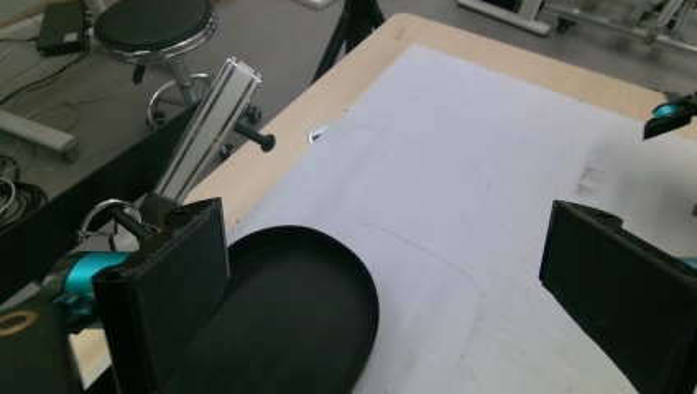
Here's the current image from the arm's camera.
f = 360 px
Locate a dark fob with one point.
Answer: Not in this picture.
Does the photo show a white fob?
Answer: No.
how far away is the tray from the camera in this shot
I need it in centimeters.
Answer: 29.9 cm.
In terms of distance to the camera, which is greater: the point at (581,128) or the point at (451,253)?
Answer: The point at (581,128).
